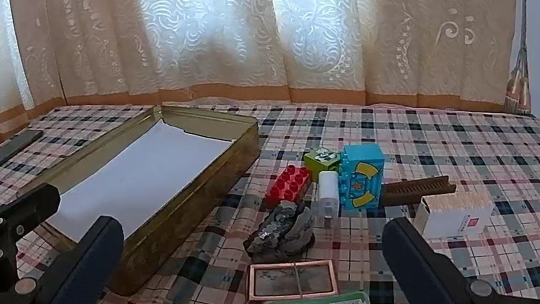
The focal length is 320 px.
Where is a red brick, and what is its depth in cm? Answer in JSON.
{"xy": [289, 183], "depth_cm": 35.0}
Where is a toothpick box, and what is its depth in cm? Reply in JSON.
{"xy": [458, 214], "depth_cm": 23.9}
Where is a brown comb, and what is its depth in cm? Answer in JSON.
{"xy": [420, 186], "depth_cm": 31.5}
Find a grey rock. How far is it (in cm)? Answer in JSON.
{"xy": [283, 232], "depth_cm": 26.0}
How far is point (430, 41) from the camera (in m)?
0.480
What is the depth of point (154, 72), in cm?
64.7
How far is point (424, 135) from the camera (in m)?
0.450
